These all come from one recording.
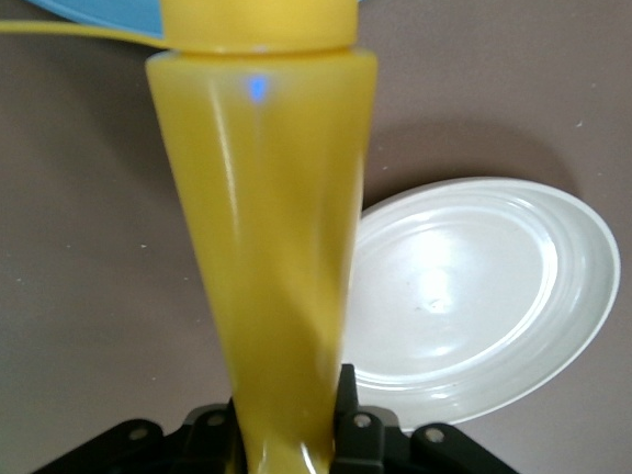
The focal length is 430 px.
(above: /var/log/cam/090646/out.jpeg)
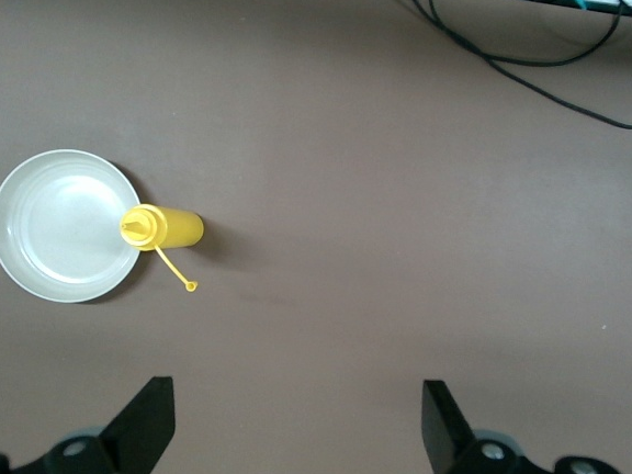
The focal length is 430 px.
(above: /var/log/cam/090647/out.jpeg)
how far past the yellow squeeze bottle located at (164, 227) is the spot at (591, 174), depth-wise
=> 126 mm
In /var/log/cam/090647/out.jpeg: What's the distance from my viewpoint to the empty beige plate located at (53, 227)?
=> 576 mm
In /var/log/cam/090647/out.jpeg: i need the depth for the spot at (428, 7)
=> 562 mm
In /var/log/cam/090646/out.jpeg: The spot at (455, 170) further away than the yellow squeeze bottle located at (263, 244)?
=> yep
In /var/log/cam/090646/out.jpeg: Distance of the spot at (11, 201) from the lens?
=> 194 mm
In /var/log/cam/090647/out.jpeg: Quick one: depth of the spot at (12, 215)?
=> 568 mm
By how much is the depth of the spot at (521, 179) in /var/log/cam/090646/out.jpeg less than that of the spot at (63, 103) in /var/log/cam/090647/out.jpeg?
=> 363 mm
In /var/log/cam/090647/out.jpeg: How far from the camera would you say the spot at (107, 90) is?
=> 577 mm
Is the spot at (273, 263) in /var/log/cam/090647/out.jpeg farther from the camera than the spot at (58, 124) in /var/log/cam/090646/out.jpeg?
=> yep
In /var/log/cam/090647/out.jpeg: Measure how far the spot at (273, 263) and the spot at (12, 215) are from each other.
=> 349 mm
